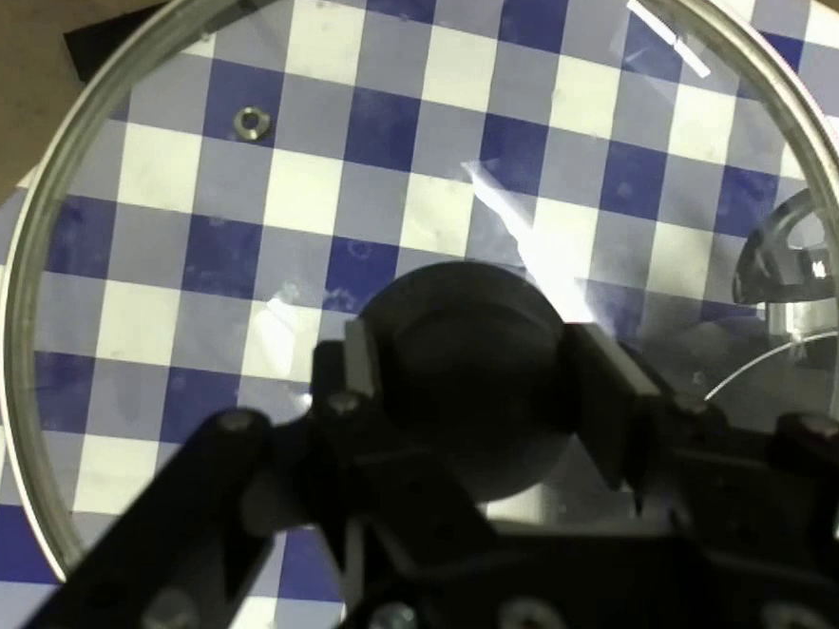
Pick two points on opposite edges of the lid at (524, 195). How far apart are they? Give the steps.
True size: about 23.3 cm
Edge pixels: (6, 288), (834, 141)
Size in the image = sqrt((834 - 6)^2 + (288 - 141)^2) = 841 px
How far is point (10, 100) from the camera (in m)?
1.040
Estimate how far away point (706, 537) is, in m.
0.088
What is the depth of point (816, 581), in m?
0.079
